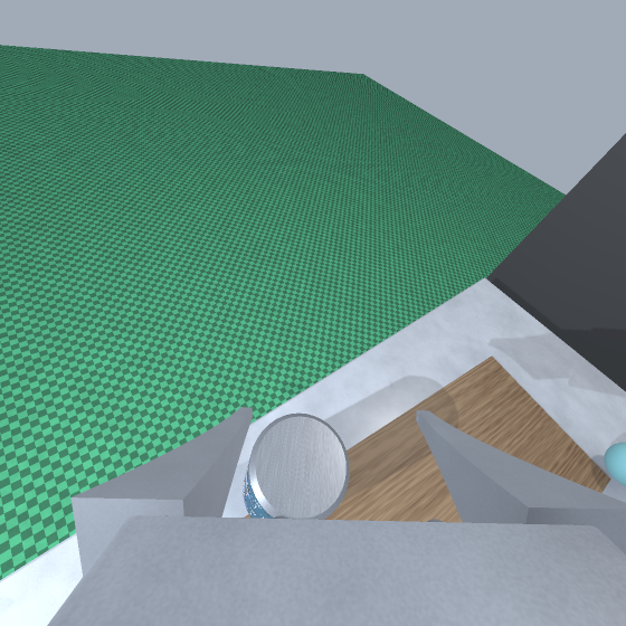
closer: the can at (296, 470) or the spot at (12, 551)	the can at (296, 470)
d_depth(the spot at (167, 163), the spot at (54, 458))	1136mm
closer to camera (the spot at (25, 385) vs the spot at (322, 464))	the spot at (322, 464)
d(the can at (296, 470), the spot at (12, 257))	1794mm
